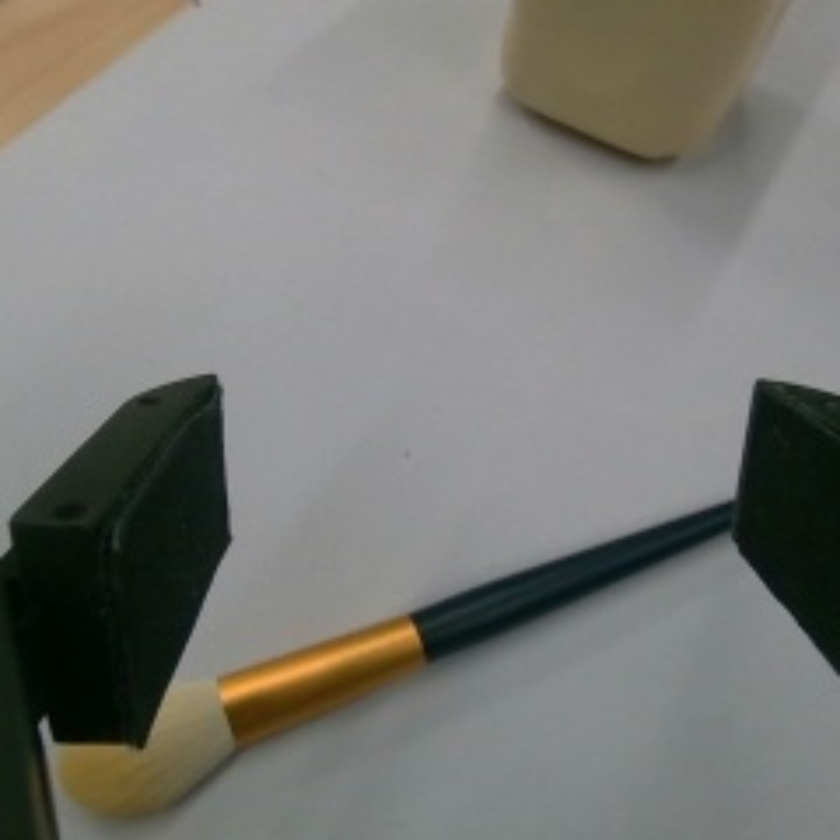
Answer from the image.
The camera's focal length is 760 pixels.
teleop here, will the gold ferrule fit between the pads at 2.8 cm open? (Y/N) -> Y
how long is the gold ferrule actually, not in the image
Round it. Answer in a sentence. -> It measures roughly 5 cm.
